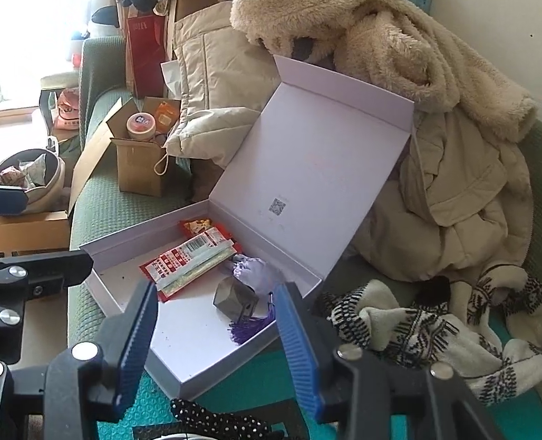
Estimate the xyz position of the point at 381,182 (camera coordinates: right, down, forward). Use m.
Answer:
(0.146, -0.047, 0.407)

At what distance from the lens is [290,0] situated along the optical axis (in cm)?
43.1

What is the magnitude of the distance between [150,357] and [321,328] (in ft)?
0.833

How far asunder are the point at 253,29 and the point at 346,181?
0.278 m

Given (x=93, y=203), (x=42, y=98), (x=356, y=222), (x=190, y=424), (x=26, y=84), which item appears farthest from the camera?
(x=26, y=84)

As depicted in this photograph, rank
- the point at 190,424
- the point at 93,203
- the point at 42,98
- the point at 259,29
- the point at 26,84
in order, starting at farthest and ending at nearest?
the point at 26,84 → the point at 42,98 → the point at 93,203 → the point at 259,29 → the point at 190,424

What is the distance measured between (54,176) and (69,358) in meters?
0.768

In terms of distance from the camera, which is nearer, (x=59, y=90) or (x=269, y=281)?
(x=269, y=281)

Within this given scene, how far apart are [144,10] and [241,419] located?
81.0 centimetres

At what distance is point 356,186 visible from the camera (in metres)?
0.419

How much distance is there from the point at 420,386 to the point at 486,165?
0.572 metres

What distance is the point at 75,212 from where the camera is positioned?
0.569 meters

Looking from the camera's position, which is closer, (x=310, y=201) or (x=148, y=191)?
(x=310, y=201)

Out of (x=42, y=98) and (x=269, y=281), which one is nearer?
(x=269, y=281)

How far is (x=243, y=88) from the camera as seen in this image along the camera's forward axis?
20.72 inches

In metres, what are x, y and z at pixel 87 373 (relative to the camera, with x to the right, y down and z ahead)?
(-0.044, 0.040, 0.065)

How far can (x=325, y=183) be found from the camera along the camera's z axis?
43.7 cm

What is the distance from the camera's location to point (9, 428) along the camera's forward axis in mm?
45

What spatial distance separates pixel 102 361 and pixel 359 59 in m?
0.528

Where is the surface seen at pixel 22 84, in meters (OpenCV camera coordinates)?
(-1.866, -1.048, 1.779)

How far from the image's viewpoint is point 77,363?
66mm

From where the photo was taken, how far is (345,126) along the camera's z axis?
44.4 centimetres

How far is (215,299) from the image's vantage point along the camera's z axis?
394 mm
